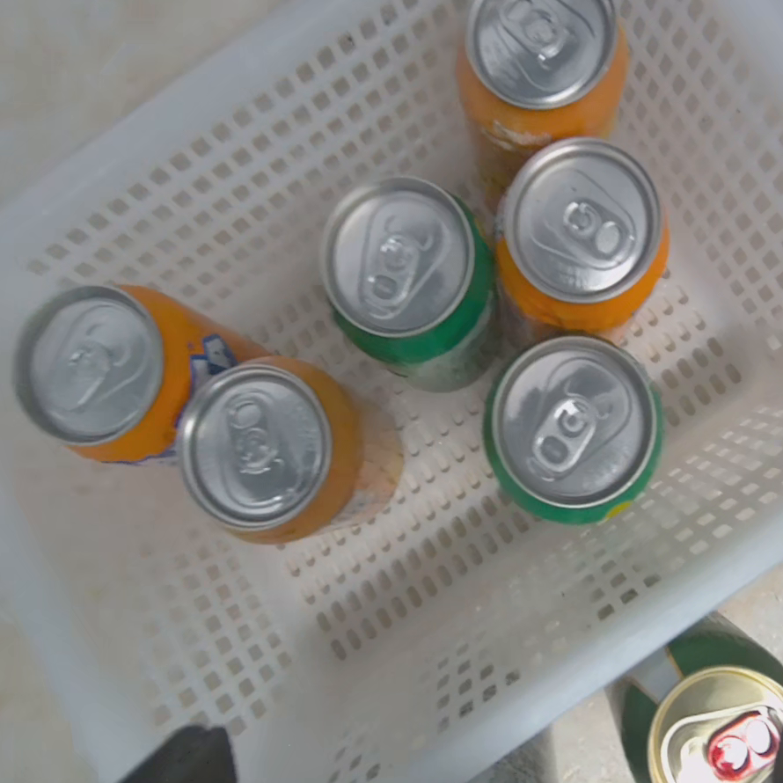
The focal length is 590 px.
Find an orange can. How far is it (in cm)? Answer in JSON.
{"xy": [544, 55], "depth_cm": 20.6}
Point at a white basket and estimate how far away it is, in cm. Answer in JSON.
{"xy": [385, 649], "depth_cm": 30.3}
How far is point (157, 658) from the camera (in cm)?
23.7
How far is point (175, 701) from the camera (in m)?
0.233
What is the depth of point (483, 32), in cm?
20.8
